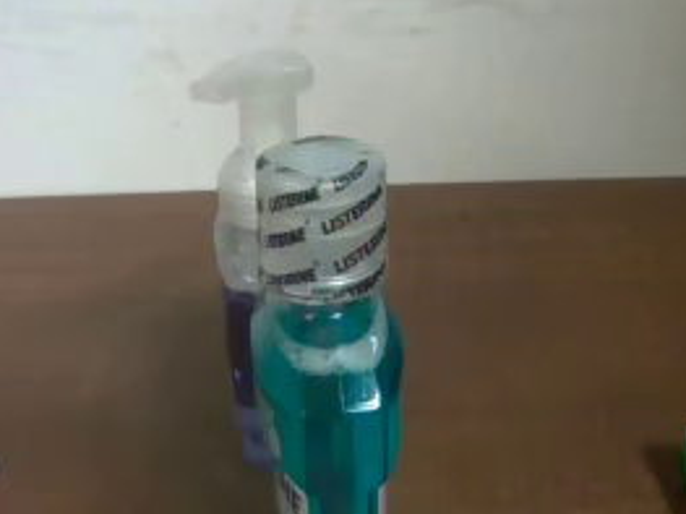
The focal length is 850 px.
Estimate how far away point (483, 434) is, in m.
0.39
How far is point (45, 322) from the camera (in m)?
0.47
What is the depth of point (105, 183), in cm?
62.2
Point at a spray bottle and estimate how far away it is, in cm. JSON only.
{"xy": [262, 79], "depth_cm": 58.3}
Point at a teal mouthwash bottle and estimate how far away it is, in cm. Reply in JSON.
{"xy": [324, 327], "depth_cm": 20.4}
